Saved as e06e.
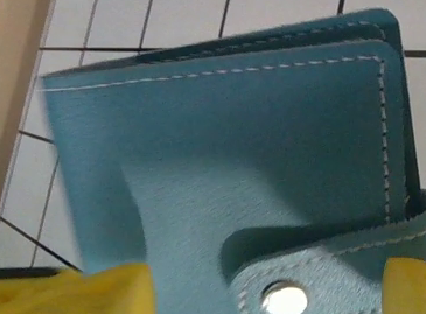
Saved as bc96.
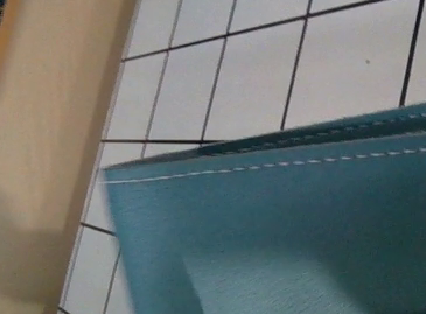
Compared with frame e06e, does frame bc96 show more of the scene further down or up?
up
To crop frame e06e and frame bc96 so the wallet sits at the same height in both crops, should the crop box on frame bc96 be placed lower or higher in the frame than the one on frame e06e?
lower
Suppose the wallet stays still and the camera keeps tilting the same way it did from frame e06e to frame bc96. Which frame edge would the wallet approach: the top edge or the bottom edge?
the bottom edge
